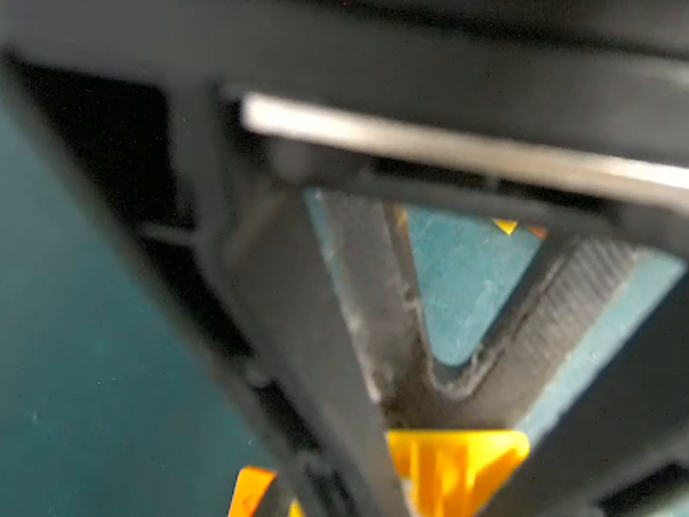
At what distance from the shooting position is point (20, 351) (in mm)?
228

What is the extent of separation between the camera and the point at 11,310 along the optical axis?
0.230 metres

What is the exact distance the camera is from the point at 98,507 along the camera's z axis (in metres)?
0.218

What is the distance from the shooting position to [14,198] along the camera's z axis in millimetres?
237

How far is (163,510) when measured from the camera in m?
0.216
